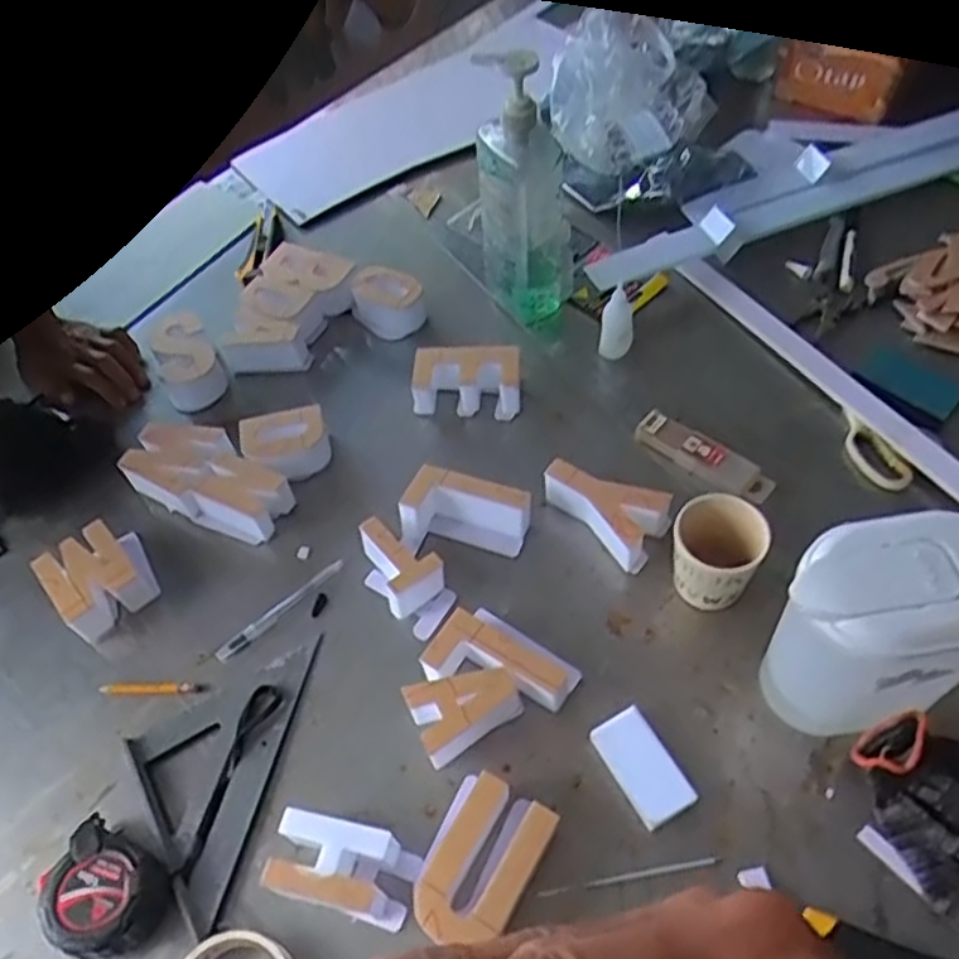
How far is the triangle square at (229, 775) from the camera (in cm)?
65.9
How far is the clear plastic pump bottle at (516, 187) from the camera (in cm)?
86.0
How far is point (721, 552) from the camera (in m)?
0.659
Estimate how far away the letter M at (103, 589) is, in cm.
76.8
